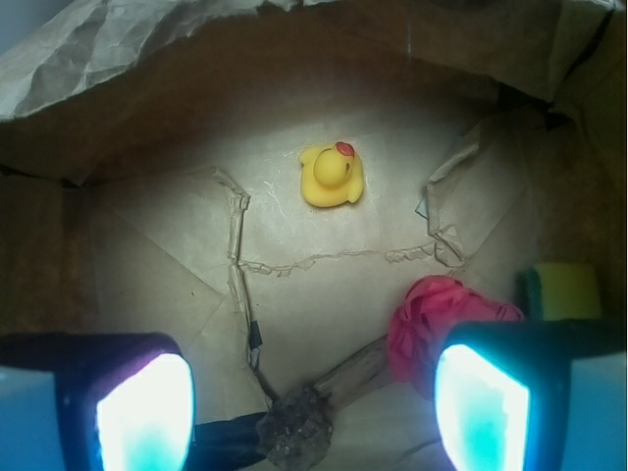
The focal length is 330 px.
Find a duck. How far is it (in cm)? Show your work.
Pixel: (332, 179)
Endpoints: (301, 177), (363, 172)
Apparent span = √((363 - 301)² + (177 - 172)²) = 62 px
Physical span ≈ 3.1 cm
Depth = focal length × physical span / apparent span = 330 × 3.1 / 62 = 16.5 cm
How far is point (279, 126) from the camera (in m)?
0.17
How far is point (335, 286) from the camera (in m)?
0.17
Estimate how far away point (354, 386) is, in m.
0.17
